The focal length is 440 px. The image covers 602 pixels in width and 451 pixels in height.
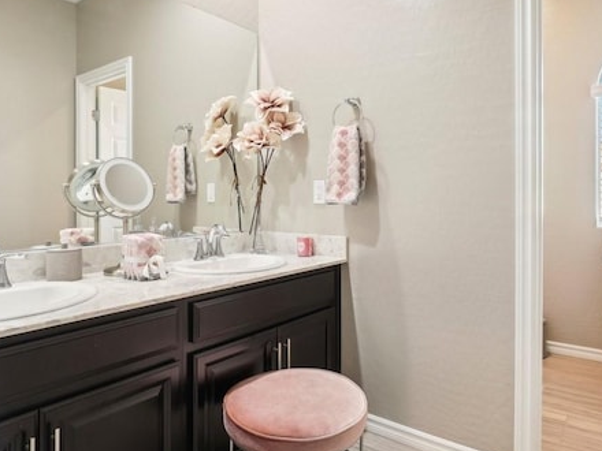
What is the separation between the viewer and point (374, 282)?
2.14 metres

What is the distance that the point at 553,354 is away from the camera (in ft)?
10.4

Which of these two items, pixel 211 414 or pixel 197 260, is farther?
pixel 197 260

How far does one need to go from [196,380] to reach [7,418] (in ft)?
1.83

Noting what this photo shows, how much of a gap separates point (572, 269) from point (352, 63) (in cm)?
222

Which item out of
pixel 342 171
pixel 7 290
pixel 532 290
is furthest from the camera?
pixel 342 171

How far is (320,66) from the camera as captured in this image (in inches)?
88.8

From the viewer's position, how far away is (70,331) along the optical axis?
3.90 ft

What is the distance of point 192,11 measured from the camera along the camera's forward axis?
223cm

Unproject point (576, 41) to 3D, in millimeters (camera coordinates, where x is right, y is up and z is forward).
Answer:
(1913, 1276, 2979)

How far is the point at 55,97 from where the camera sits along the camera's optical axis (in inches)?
68.1

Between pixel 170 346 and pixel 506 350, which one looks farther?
pixel 506 350

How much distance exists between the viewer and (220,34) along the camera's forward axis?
92.8 inches

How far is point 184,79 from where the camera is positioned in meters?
2.24

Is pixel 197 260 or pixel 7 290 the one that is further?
pixel 197 260

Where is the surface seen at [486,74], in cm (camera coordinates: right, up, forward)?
(76, 62, 176)

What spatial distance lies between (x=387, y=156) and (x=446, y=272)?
590mm

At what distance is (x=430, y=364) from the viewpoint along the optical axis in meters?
1.98

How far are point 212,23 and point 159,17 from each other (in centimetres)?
32

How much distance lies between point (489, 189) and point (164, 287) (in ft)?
4.27

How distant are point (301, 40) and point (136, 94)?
2.99 ft

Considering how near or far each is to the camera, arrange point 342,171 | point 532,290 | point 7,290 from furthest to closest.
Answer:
point 342,171
point 532,290
point 7,290

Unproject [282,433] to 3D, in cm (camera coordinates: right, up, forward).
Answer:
(-5, -58, 125)
